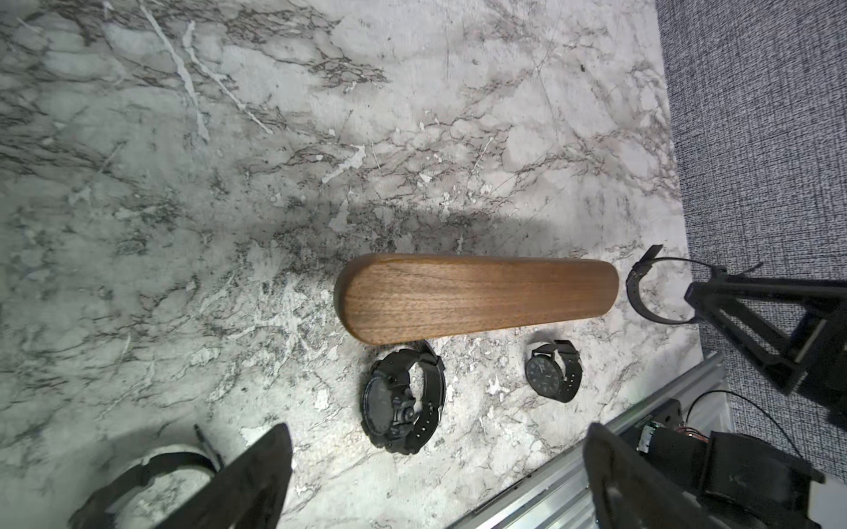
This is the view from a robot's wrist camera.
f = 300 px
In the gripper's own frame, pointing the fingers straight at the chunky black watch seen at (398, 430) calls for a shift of 0.022 meters to the left and 0.089 meters down.
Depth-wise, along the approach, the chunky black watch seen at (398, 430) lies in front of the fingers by 0.067 meters.
